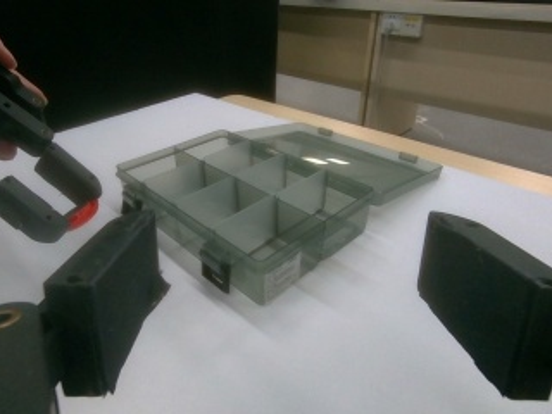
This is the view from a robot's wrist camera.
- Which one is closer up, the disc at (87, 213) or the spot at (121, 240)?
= spot at (121, 240)
